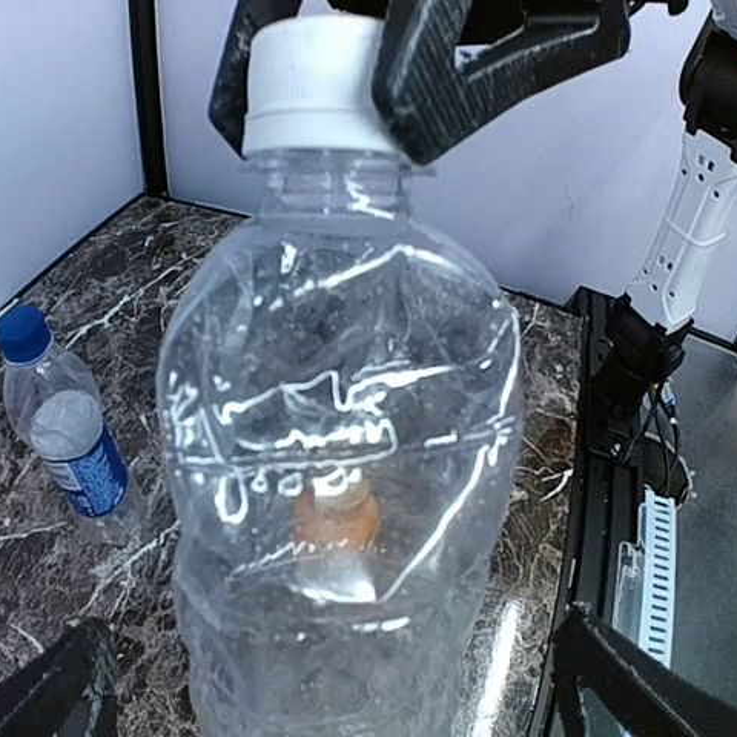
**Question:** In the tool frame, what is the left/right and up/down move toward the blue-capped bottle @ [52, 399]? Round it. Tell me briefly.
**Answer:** Move the gripper 16 centimeters left and 4 centimeters down.

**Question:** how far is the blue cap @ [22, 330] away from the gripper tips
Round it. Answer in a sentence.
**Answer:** The distance from the fingertips to the blue cap @ [22, 330] is 24 centimeters.

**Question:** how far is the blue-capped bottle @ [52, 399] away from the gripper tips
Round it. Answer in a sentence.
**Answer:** The distance from the fingertips to the blue-capped bottle @ [52, 399] is 25 centimeters.

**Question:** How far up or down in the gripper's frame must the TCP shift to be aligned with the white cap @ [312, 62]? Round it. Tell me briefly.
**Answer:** Go 10 centimeters up.

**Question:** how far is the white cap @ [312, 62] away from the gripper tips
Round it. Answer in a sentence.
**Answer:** The distance from the fingertips to the white cap @ [312, 62] is 10 centimeters.

